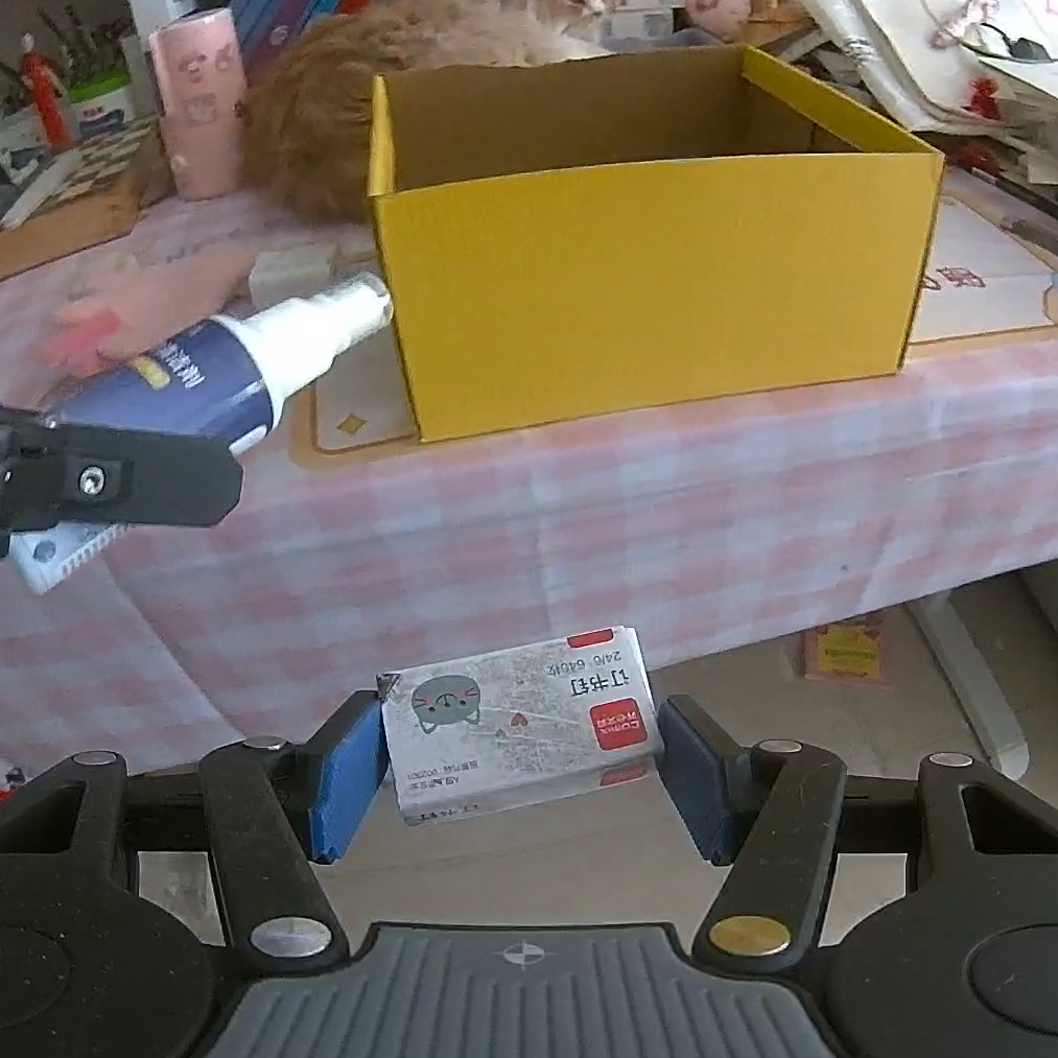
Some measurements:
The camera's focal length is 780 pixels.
Should someone behind the camera, looking the same way, grab the pink fluffy glove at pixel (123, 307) with their left or right hand if they want to reach across their body?
Answer:
right
A vertical line starts at the photo's centre and slides sideways. To reach a side edge without ever crossing the pink fluffy glove, which way should it slide, right or left?
Answer:
right
If one were laid flat on top of the other, which could completely hide the other from above, the yellow box at pixel (657, 227) or the small staple box at pixel (558, 716)?
Answer:
the yellow box
In a largest-first ranking, would it be wrong to place the small staple box at pixel (558, 716) behind the yellow box at pixel (657, 227)?
Answer:
no
